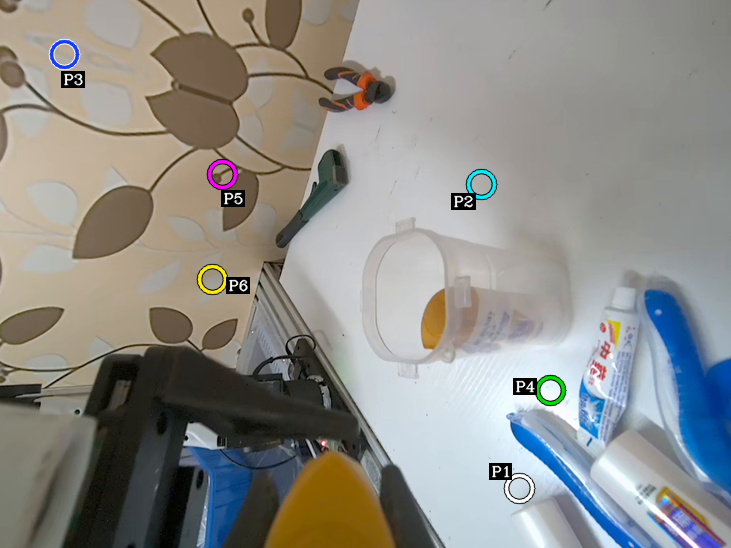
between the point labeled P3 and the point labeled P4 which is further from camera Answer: point labeled P3
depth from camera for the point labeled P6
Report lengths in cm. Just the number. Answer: 69.7
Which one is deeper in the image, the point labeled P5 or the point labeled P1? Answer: point labeled P5
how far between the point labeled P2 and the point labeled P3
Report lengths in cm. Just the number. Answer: 52.0
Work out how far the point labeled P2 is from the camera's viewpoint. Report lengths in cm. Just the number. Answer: 34.9
